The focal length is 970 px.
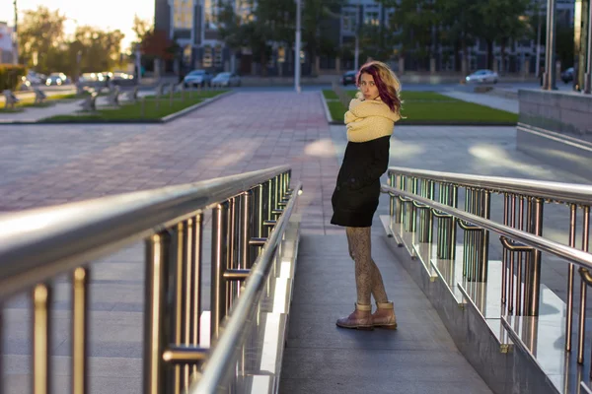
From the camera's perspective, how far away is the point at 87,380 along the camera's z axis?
4.72 ft

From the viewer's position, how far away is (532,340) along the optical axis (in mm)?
4402

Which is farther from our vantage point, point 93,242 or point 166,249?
point 166,249

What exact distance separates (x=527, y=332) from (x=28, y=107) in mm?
37709

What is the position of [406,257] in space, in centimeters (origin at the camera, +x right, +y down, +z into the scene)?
(105, 58, 923)

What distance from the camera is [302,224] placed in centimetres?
1240

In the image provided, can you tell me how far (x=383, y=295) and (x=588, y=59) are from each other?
1433 cm

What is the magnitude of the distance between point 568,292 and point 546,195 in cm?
42

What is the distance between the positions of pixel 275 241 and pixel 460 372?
209 centimetres

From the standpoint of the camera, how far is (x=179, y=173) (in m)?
17.6

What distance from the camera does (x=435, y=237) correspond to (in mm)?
8500

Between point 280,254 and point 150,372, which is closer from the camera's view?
point 150,372

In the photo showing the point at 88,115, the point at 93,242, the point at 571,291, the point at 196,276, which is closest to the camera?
the point at 93,242

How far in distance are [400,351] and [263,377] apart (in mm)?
2801

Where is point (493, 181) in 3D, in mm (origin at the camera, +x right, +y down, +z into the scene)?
(1077, -83, 5258)

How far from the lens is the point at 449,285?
21.4 ft

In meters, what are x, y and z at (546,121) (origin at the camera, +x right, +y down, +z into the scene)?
(5.24, -1.58, 20.23)

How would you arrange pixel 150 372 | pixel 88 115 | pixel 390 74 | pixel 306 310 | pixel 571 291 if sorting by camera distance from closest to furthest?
pixel 150 372, pixel 571 291, pixel 390 74, pixel 306 310, pixel 88 115

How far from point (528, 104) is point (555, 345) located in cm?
1830

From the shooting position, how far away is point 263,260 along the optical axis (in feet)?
10.0

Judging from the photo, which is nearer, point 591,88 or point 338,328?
point 338,328

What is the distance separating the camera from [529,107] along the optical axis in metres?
21.8

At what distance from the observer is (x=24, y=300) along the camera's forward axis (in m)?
1.21
